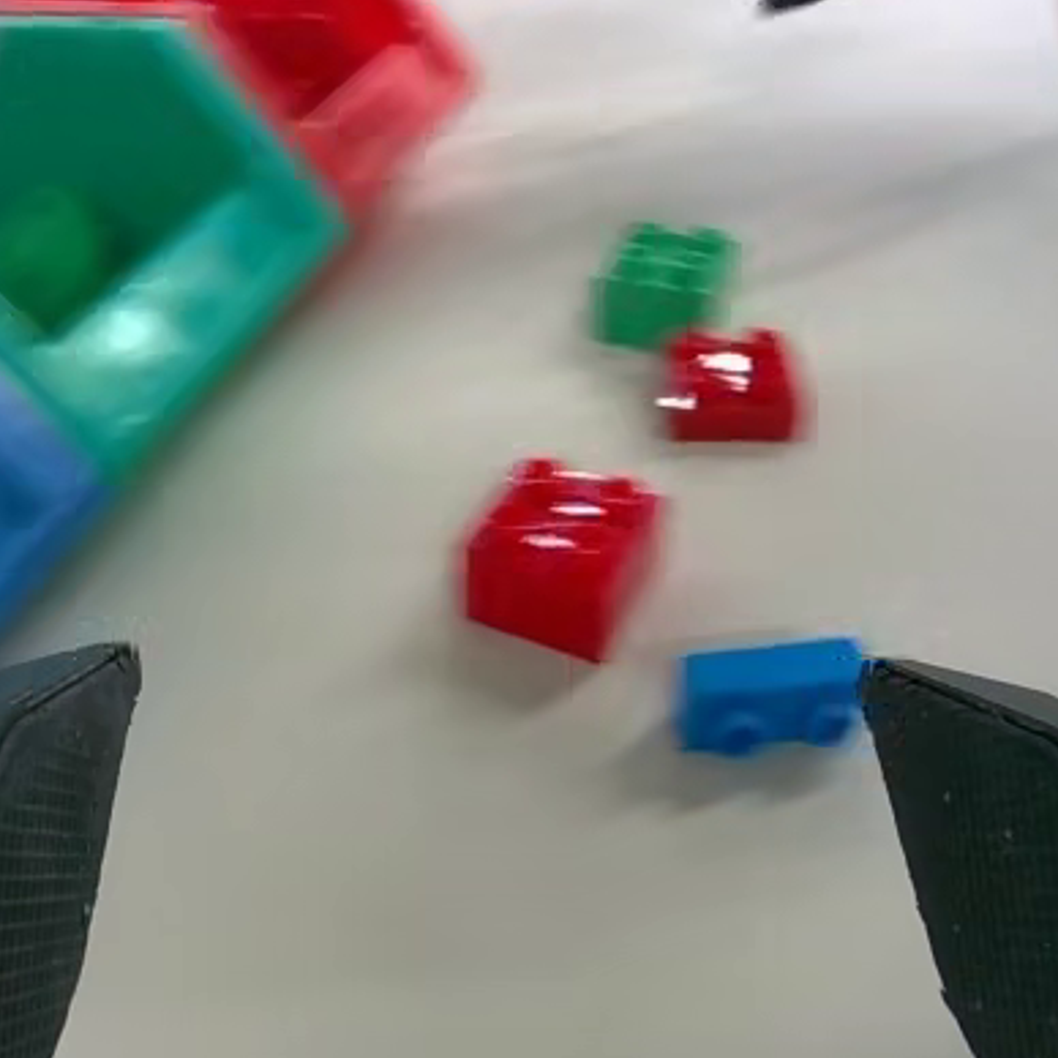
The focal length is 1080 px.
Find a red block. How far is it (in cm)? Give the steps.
Pixel: (563, 549)
Endpoints: (475, 523), (645, 582)
Apparent size = sqrt((645 - 475)^2 + (582 - 523)^2) = 180 px
True size ≈ 3.6 cm
Depth = focal length * true size / apparent size = 1080 * 3.6 / 180 = 21.6 cm
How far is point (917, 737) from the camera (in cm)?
9.4
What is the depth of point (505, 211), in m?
0.36
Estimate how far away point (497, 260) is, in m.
0.33
